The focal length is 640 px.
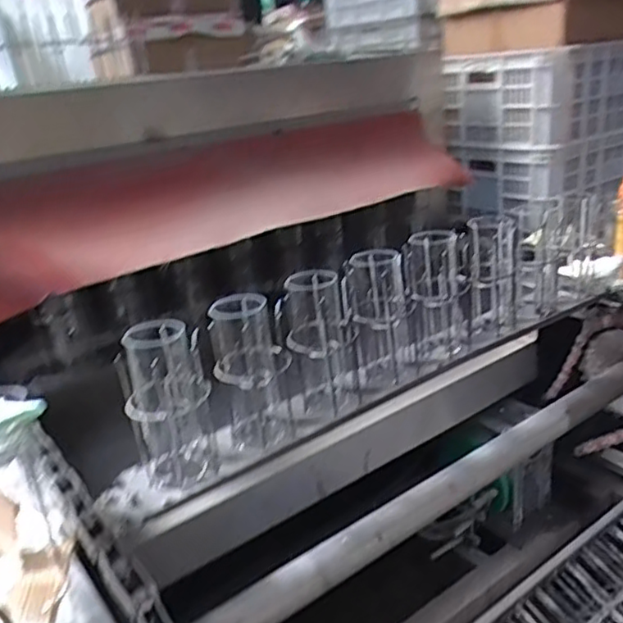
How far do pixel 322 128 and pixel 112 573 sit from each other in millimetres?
1024

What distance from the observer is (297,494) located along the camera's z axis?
41.43 inches

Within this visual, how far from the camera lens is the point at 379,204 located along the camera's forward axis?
4.663 ft

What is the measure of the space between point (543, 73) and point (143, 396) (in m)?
1.399

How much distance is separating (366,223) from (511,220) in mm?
415

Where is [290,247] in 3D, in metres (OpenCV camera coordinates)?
(-0.042, -0.131, 1.298)

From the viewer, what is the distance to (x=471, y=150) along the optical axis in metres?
1.781

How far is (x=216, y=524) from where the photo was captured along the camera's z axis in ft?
3.322

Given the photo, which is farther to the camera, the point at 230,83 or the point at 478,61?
the point at 478,61

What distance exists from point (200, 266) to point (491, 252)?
1.753ft

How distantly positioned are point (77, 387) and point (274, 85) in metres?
0.755

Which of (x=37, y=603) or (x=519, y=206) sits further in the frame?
(x=519, y=206)

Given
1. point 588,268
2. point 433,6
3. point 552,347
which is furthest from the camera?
point 433,6

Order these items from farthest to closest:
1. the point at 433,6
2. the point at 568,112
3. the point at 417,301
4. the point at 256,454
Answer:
the point at 433,6, the point at 568,112, the point at 417,301, the point at 256,454

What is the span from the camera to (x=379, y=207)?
142.8cm

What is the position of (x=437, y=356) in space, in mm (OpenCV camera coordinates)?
(202, 73, 1028)

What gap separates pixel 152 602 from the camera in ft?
2.042

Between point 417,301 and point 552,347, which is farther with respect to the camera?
point 552,347

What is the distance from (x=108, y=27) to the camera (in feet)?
6.599

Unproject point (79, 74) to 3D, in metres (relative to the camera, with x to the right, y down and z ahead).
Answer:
(-0.757, -0.776, 2.092)

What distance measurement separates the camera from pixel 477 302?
1.093 metres

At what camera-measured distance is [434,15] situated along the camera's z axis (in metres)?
2.034

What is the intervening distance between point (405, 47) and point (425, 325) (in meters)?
1.186
